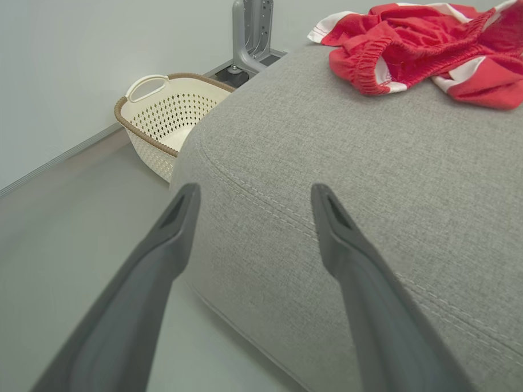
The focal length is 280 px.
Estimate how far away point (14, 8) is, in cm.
39.3
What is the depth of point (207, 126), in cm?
25.8
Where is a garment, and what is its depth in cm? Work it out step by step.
Position in the image: (436, 29)
Opposite edges: (329, 60), (522, 53)
Apparent span = sqrt((522 - 329)**2 + (60 - 53)**2) = 193 px
Real span ~ 17.8 cm
Depth = focal length * real span / apparent span = 280 * 17.8 / 193 = 25.8 cm
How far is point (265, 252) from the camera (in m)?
0.204
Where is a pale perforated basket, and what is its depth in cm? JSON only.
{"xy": [158, 116], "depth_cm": 67.8}
